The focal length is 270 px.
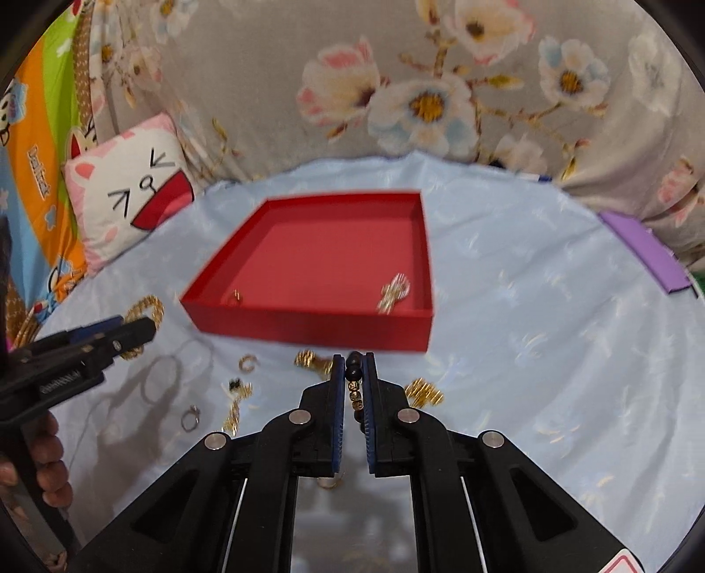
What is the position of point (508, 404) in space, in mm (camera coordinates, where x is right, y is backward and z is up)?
(121, -178, -85)

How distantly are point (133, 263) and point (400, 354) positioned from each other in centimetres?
54.0

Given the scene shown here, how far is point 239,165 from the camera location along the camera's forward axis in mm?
595

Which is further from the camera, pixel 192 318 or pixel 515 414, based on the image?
pixel 192 318

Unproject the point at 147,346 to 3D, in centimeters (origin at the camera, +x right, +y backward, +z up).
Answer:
(-24.9, -25.7, -6.1)

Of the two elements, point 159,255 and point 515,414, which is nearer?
point 515,414

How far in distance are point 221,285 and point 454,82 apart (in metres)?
0.518

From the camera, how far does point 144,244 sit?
48.1 cm

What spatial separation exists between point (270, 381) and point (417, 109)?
0.522 meters

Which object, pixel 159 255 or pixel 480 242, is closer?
pixel 480 242

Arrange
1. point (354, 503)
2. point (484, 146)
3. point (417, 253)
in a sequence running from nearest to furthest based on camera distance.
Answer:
point (354, 503), point (417, 253), point (484, 146)

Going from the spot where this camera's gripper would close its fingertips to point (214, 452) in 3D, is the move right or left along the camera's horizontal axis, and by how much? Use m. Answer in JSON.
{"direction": "left", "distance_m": 0.037}

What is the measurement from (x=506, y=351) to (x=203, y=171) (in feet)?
2.621

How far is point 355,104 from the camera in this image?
446 mm

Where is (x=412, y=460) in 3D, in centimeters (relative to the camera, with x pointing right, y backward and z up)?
(1.5, -6.1, -4.3)

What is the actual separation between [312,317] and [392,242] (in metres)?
0.187

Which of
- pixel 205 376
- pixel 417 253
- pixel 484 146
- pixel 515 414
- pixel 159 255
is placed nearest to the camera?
pixel 515 414

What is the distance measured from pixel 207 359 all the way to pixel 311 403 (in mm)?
207

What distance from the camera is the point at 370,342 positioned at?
0.224 meters

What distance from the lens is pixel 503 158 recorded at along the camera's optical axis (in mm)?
464

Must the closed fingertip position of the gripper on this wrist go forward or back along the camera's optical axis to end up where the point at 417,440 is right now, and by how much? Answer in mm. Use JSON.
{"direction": "back", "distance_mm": 66}

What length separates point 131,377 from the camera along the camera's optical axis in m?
0.223

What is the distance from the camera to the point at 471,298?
26.6 cm

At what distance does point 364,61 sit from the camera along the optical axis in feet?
1.202

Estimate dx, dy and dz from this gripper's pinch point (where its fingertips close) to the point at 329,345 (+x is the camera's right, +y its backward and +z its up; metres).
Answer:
(-0.023, -0.108, -0.006)

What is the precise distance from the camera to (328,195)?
0.388 metres

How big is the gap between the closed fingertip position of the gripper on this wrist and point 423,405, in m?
0.092
